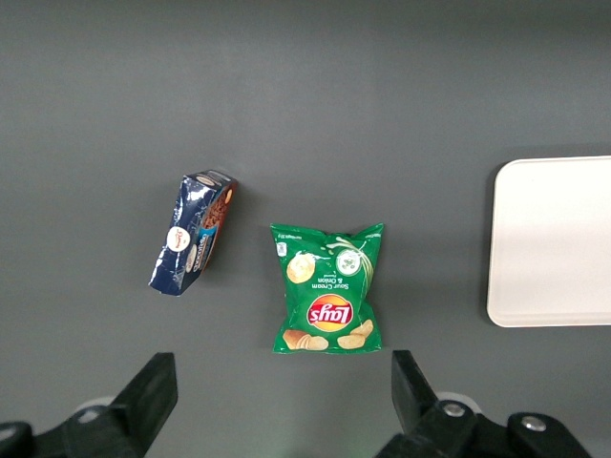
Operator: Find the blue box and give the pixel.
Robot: (194, 232)
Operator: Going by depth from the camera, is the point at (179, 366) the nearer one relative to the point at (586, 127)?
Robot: no
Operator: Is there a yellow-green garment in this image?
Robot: no
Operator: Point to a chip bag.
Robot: (327, 300)
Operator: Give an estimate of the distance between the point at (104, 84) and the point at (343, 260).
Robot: 41.8cm or so.
